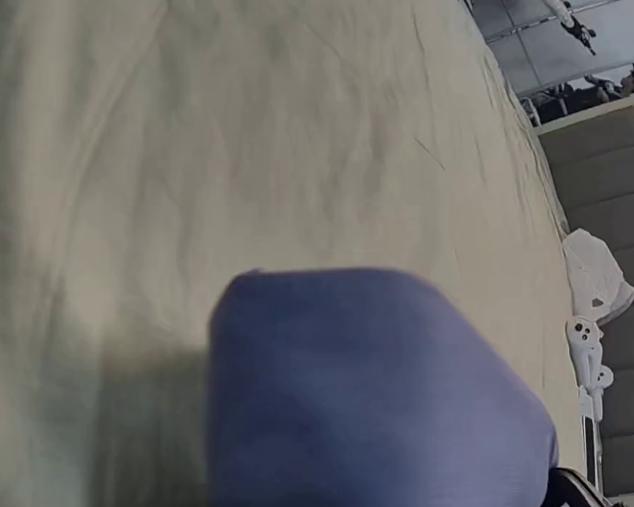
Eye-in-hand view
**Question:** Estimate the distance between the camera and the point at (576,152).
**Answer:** It's roughly 1076 millimetres from the lens.

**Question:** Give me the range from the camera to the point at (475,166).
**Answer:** The camera is 366 millimetres from the point at (475,166).

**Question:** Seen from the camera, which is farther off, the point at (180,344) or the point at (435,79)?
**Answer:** That would be the point at (435,79).

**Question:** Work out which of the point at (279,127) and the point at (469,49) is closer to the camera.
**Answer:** That's the point at (279,127).

